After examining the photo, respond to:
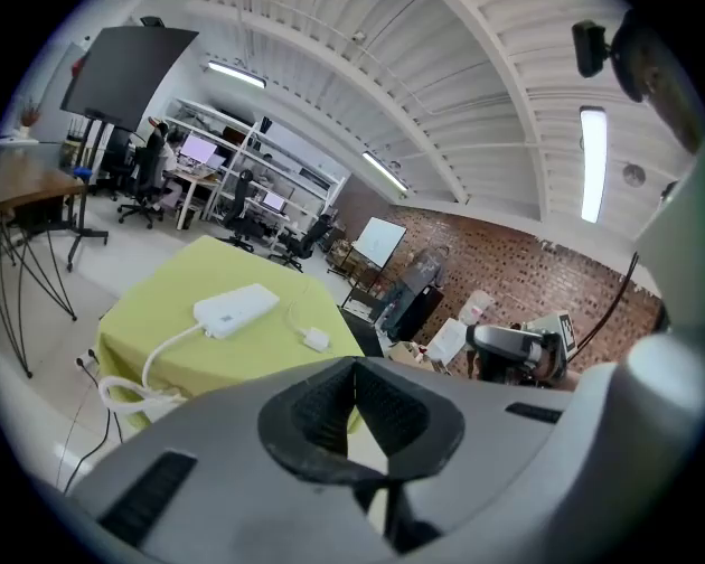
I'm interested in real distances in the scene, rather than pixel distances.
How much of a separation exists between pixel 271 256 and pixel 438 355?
9.527ft

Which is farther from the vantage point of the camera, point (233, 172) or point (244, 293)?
point (233, 172)

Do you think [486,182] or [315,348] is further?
[486,182]

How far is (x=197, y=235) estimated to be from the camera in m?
1.838

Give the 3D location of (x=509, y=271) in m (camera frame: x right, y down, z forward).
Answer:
(2.137, -0.135, 1.813)

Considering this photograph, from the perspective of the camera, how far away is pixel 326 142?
300.9 cm

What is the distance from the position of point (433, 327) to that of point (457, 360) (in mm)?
621

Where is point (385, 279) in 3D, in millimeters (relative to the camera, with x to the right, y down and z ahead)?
(719, -61, 3643)

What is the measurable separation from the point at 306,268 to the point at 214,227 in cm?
185.4

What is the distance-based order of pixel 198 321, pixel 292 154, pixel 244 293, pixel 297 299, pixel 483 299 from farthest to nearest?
pixel 292 154 > pixel 483 299 > pixel 297 299 > pixel 244 293 > pixel 198 321

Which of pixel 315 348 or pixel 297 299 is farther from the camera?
pixel 297 299

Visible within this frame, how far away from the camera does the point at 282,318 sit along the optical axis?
1.447 ft

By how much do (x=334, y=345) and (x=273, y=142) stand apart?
3.522m

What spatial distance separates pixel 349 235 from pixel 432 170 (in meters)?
3.420

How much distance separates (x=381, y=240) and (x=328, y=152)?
236.1 centimetres

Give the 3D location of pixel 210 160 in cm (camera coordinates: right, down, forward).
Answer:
(-213.1, -182.0, 174.9)

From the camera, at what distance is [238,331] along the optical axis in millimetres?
309

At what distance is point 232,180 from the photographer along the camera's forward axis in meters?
2.676

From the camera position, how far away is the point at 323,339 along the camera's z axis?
0.420 meters

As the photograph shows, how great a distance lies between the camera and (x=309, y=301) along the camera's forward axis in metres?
0.620

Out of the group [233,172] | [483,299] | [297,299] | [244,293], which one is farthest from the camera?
[233,172]

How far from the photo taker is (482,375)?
6.06 inches

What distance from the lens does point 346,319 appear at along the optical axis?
1910mm
